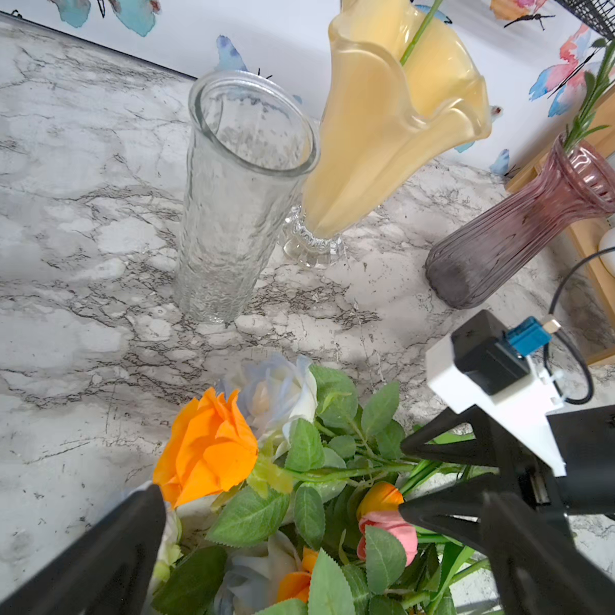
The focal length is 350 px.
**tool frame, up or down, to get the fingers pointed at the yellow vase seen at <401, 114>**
up

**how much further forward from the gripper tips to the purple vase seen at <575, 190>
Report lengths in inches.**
11.1 in

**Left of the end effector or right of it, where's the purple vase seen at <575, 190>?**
right

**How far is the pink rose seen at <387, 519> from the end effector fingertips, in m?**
0.166 m

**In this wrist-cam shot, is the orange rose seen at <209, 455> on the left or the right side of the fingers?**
left

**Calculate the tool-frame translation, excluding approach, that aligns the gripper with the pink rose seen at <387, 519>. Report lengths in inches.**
right 1.7 in, down 5.3 in

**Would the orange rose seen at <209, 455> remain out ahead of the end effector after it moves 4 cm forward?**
yes

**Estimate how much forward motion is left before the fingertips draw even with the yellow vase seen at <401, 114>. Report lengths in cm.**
19.6 cm

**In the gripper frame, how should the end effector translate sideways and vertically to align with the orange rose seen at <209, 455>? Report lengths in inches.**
left 2.5 in, down 2.8 in

